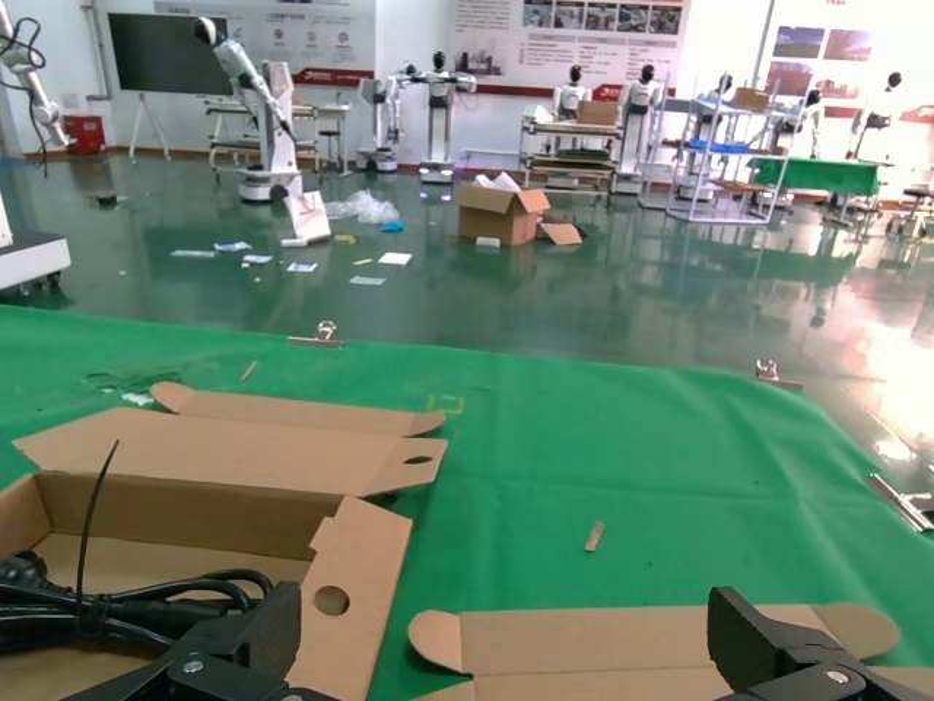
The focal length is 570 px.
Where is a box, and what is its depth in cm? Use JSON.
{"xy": [504, 215], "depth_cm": 409.6}
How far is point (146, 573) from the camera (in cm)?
38.9
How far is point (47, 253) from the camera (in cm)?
267.3
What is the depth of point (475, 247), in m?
4.029
